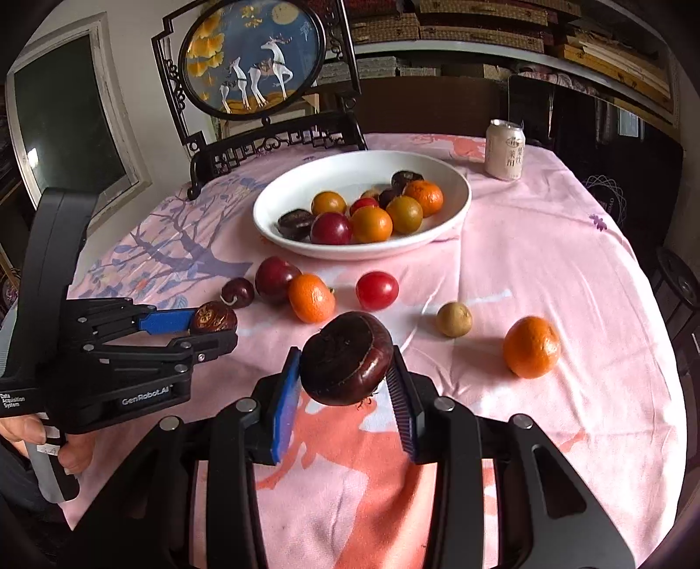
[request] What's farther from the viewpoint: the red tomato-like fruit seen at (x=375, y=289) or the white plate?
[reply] the white plate
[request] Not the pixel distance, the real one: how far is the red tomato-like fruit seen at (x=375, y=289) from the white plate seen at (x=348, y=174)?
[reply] 9.9 in
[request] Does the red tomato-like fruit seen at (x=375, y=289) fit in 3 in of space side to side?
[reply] yes
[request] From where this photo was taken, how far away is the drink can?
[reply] 11.9 in
